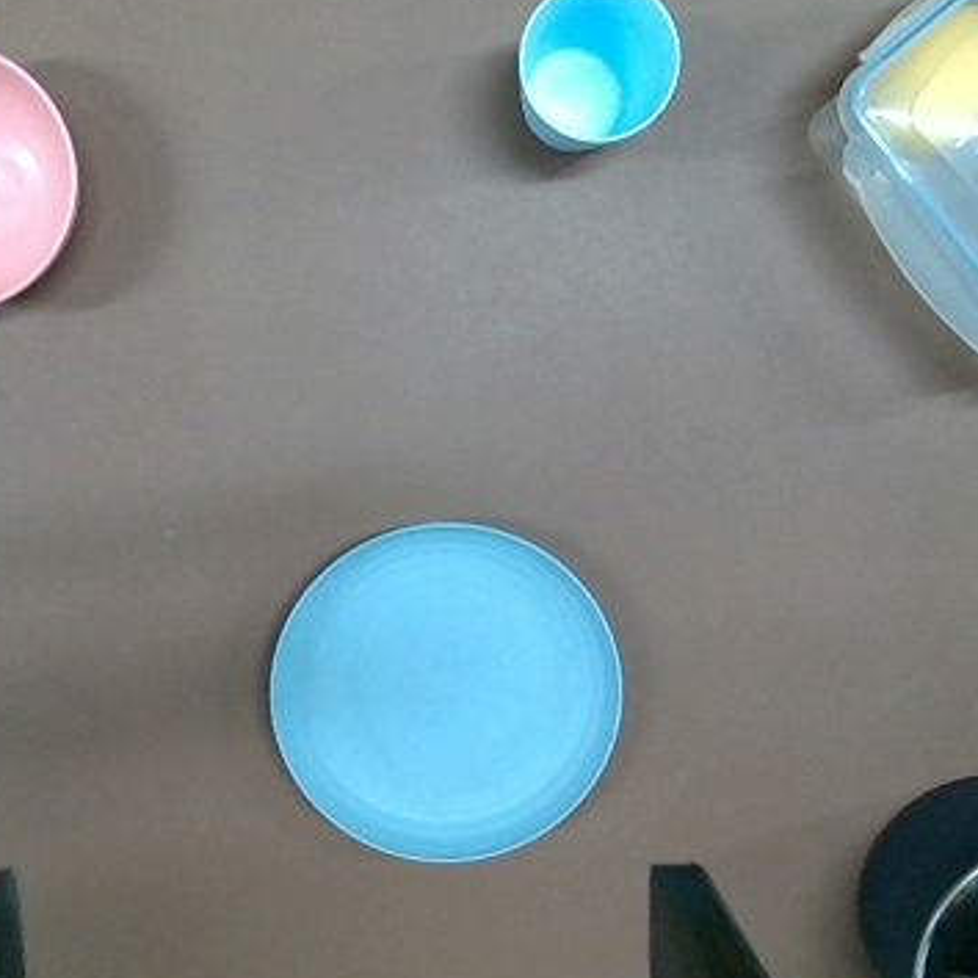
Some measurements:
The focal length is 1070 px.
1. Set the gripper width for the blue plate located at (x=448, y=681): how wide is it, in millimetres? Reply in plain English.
For the blue plate located at (x=448, y=681), the width is 200 millimetres.
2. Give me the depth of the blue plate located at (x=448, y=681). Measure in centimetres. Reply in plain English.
From the viewpoint of this photo, the blue plate located at (x=448, y=681) is 62 centimetres away.
